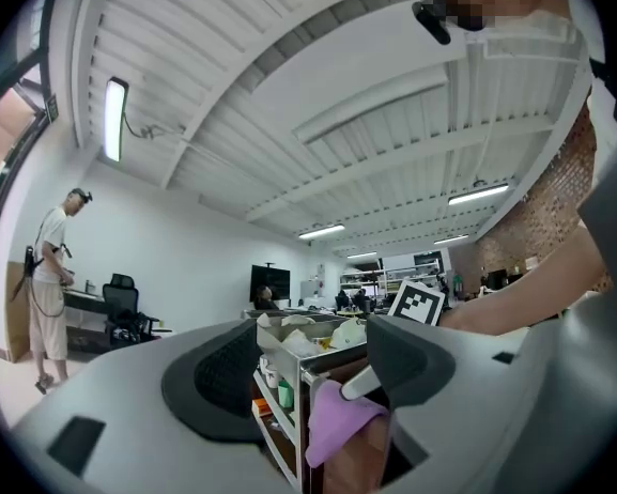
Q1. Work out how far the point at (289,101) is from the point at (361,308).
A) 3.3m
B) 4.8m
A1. B

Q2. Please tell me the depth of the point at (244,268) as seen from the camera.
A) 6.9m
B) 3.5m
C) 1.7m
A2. B

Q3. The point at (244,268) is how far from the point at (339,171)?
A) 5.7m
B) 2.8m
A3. B

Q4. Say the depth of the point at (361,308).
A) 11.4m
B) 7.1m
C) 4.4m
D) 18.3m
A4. C

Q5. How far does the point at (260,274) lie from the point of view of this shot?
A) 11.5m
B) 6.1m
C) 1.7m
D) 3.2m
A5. D

